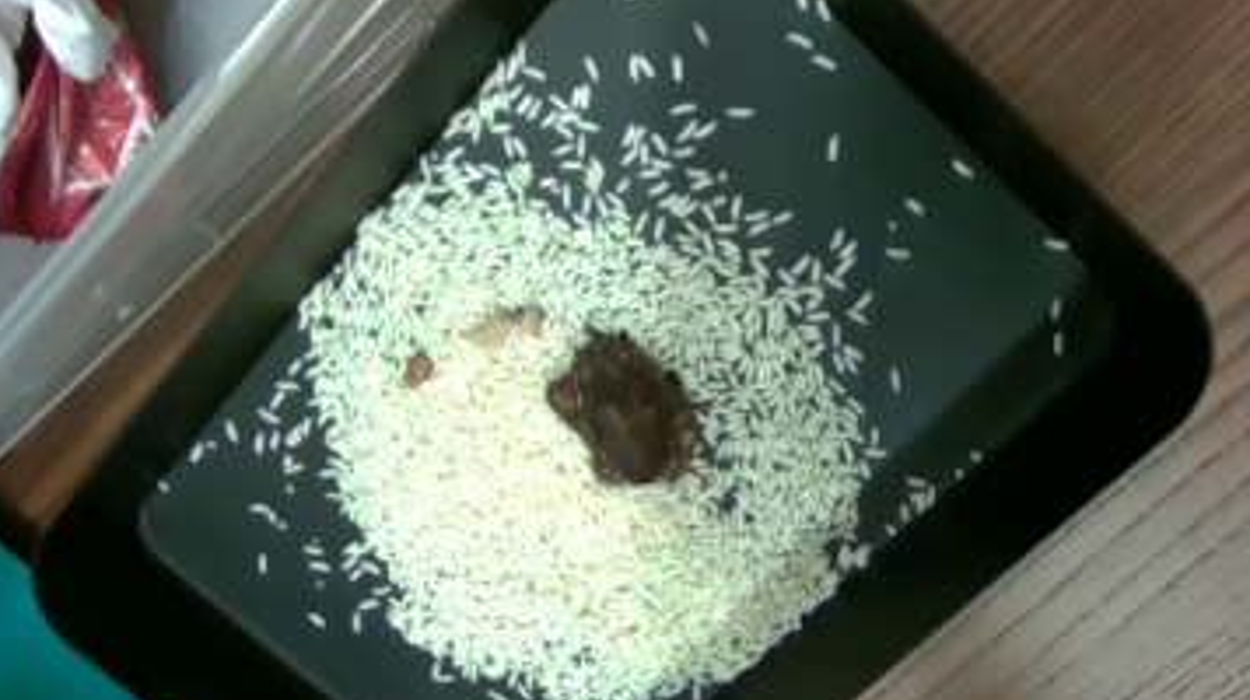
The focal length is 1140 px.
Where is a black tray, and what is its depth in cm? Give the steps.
Location: (1041, 334)
Edges: (333, 166), (858, 691)
Apparent size = sqrt((858 - 333)^2 + (691 - 166)^2) = 742 px
Physical size ≈ 19.9 cm
Depth = focal length * physical size / apparent size = 1140 * 19.9 / 742 = 30.6 cm
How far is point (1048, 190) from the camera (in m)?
0.282
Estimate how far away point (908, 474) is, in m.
0.316
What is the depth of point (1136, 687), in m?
0.332
